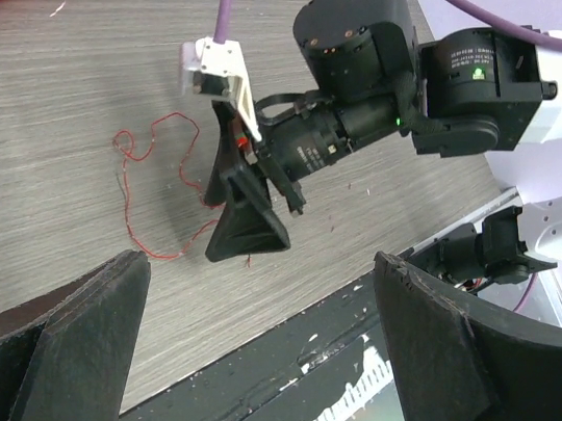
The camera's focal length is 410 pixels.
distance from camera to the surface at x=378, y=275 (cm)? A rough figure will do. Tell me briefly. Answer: Seen from the camera, the surface at x=378, y=275 lies at a depth of 14 cm.
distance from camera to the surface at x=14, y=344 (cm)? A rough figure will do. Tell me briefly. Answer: Seen from the camera, the surface at x=14, y=344 lies at a depth of 7 cm.
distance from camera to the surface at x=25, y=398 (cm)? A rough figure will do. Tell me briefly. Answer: Seen from the camera, the surface at x=25, y=398 lies at a depth of 7 cm.
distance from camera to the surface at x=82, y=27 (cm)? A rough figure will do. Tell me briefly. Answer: Seen from the camera, the surface at x=82, y=27 lies at a depth of 40 cm.
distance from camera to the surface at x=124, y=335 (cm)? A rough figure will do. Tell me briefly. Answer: Seen from the camera, the surface at x=124, y=335 lies at a depth of 12 cm.
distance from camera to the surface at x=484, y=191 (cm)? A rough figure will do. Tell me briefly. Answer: Seen from the camera, the surface at x=484, y=191 lies at a depth of 75 cm.
